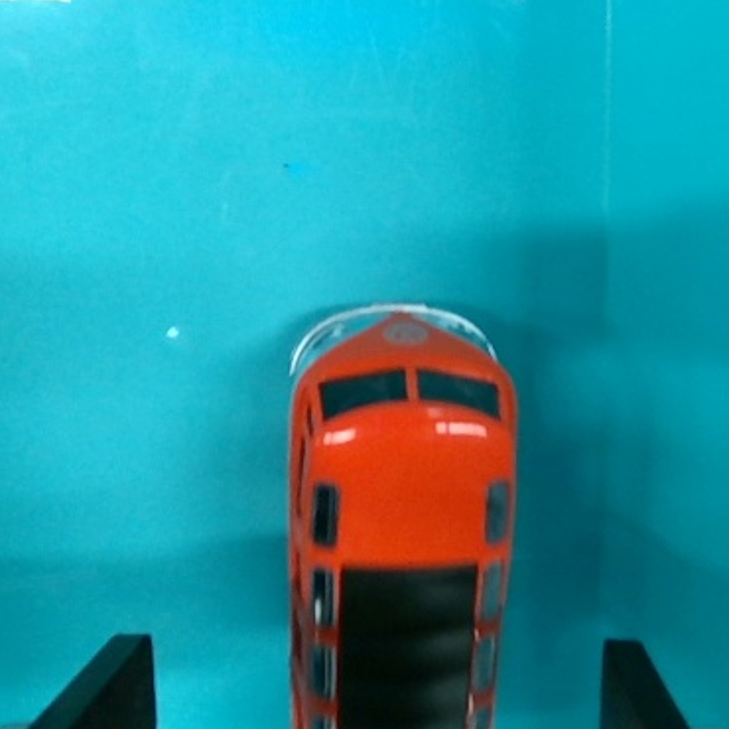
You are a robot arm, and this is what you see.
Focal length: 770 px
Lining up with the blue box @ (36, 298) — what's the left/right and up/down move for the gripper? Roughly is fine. left: 8cm and up: 8cm
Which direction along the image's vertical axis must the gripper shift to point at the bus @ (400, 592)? up
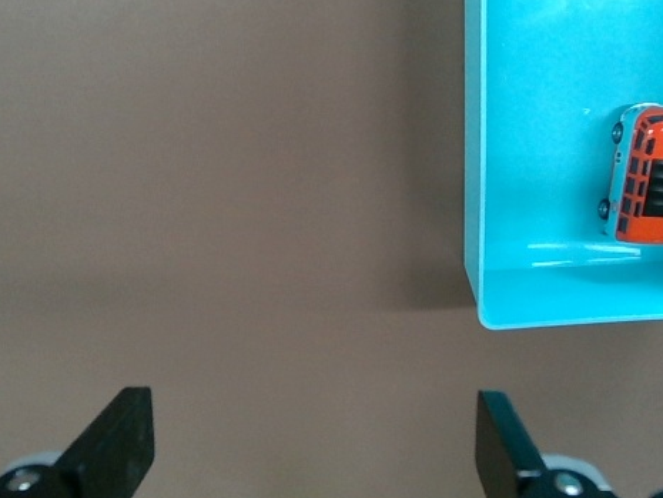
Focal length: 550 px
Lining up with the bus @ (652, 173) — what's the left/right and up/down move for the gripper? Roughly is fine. right: 27cm and up: 5cm
